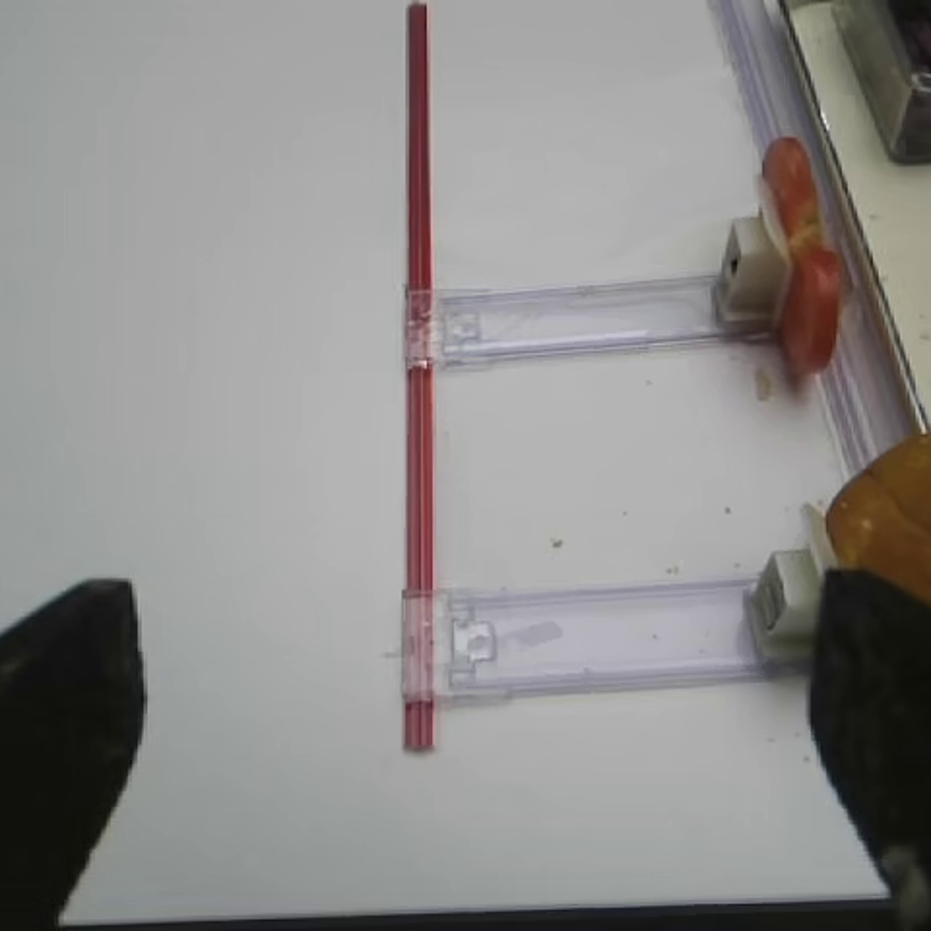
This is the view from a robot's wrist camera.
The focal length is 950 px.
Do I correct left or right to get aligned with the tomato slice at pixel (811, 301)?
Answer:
Right.
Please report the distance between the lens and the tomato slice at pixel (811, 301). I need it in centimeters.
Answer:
33.7 cm.
